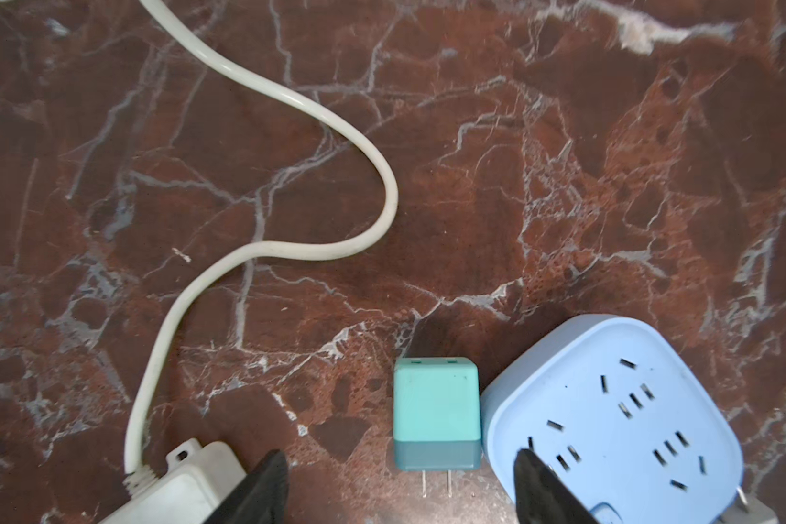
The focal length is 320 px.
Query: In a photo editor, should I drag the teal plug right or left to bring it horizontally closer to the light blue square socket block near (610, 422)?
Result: Right
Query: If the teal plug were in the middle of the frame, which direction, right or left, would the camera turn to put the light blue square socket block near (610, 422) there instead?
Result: Right
